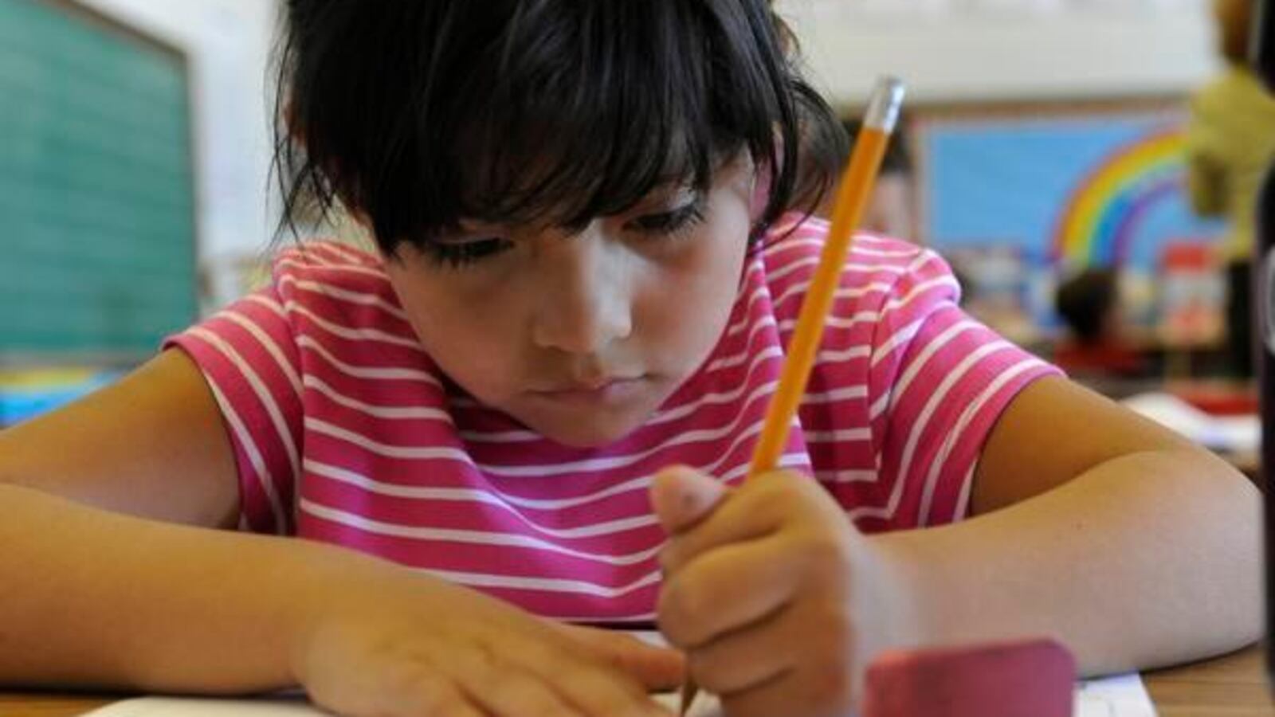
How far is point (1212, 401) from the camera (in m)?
1.850
